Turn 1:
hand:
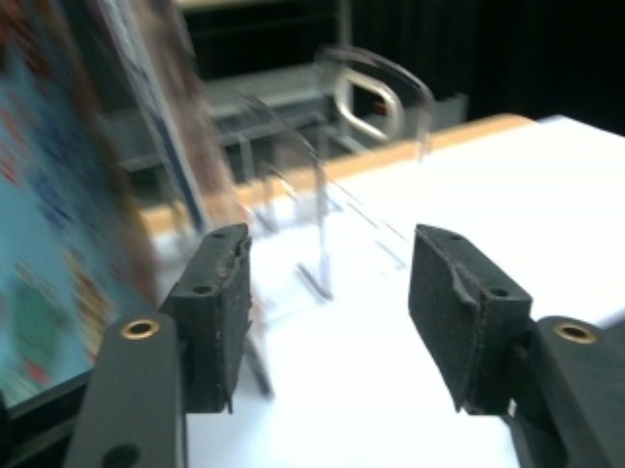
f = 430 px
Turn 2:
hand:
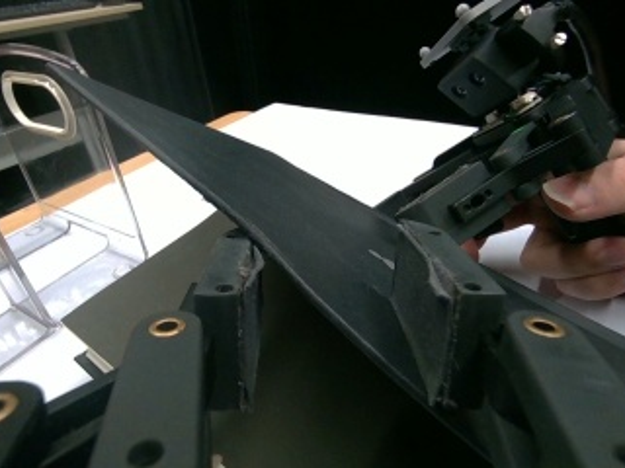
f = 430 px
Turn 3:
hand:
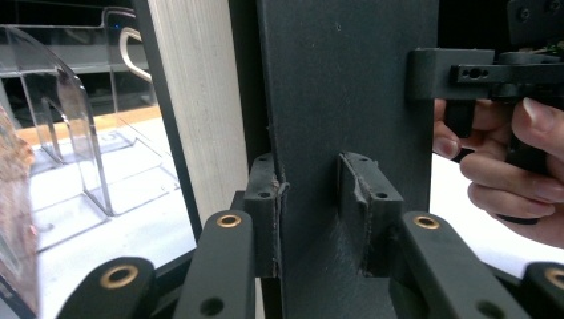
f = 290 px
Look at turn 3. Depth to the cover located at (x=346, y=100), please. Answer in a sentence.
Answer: The camera sees the cover located at (x=346, y=100) at a depth of 0.121 metres.
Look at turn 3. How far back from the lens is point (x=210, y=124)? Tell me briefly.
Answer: Looking through the camera, point (x=210, y=124) is about 0.116 metres away.
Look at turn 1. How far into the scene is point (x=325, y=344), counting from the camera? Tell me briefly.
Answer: The depth at point (x=325, y=344) is 0.365 metres.
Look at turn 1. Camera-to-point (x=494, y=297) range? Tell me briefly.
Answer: The distance between the lens and point (x=494, y=297) is 0.075 metres.
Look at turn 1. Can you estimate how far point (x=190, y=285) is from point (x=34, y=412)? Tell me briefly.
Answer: As the crow flies, point (x=34, y=412) to point (x=190, y=285) is 0.031 metres.
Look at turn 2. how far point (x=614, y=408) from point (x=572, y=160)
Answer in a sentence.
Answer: Taking depth into account, point (x=614, y=408) and point (x=572, y=160) are 0.208 metres apart.
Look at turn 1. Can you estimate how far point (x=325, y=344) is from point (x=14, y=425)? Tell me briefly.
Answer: The Euclidean distance from point (x=14, y=425) to point (x=325, y=344) measures 0.317 metres.
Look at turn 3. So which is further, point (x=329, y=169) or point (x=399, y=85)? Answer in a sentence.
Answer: Of point (x=329, y=169) and point (x=399, y=85), the more distant from the viewpoint is point (x=399, y=85).
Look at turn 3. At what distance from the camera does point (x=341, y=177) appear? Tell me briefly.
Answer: The range from the camera to point (x=341, y=177) is 0.115 metres.
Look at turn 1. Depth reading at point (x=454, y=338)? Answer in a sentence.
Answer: The estimated depth of point (x=454, y=338) from the camera is 0.086 metres.
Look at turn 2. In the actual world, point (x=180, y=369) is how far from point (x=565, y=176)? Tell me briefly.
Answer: The straight-line distance between point (x=180, y=369) and point (x=565, y=176) is 0.239 metres.
